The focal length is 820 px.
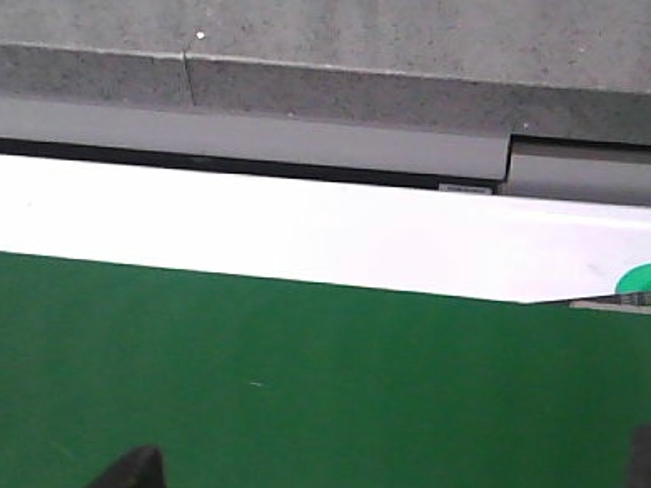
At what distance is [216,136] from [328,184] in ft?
0.283

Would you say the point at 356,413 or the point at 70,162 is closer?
the point at 356,413

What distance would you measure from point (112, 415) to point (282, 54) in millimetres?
275

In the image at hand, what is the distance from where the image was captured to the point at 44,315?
0.412 m

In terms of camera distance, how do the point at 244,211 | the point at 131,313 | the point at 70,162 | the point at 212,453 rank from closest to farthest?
the point at 212,453 → the point at 131,313 → the point at 244,211 → the point at 70,162

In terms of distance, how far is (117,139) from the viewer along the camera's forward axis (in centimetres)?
61.4

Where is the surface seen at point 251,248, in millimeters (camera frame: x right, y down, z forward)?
(-48, 3, 543)

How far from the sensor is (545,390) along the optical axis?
0.365 m

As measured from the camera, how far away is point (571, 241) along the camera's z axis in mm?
540

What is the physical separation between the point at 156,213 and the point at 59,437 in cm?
24.1

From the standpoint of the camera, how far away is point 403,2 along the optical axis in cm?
59.9

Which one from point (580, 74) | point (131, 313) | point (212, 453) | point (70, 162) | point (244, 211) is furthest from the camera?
point (70, 162)

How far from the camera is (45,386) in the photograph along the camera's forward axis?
378 mm

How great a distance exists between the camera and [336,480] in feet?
1.098

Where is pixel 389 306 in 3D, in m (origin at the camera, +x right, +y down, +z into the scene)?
(0.032, 0.031, 0.408)

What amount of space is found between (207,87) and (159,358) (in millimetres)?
229

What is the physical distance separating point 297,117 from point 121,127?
13.3 cm

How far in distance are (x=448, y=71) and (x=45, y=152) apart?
0.309 metres

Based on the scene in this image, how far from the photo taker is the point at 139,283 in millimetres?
426

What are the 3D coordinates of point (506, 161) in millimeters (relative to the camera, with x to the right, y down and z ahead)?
(127, -58, 573)

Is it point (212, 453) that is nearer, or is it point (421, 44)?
point (212, 453)

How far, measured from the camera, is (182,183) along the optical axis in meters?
0.599

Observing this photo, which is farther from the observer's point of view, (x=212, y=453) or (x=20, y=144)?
(x=20, y=144)
